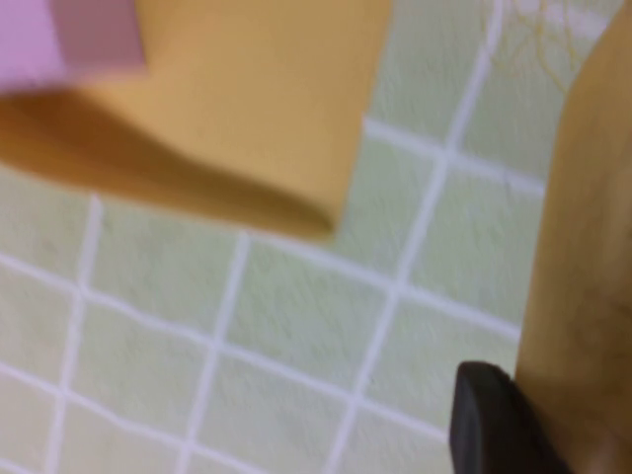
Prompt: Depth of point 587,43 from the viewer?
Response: 0.152 m, roughly.

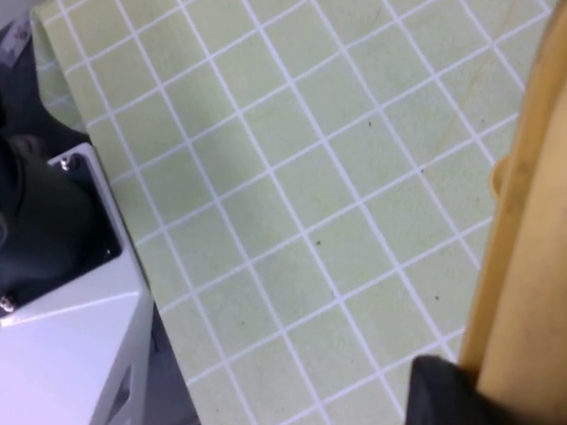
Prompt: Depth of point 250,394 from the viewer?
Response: 0.383 m, roughly.

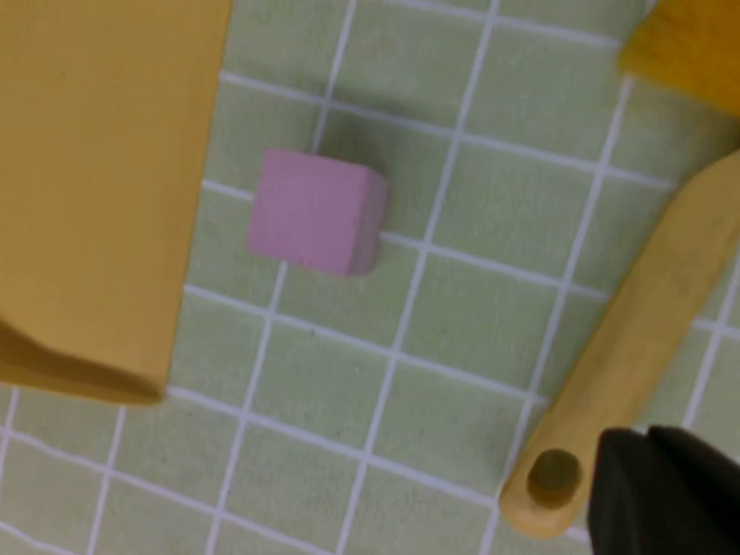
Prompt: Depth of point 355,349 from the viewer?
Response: 0.249 m, roughly.

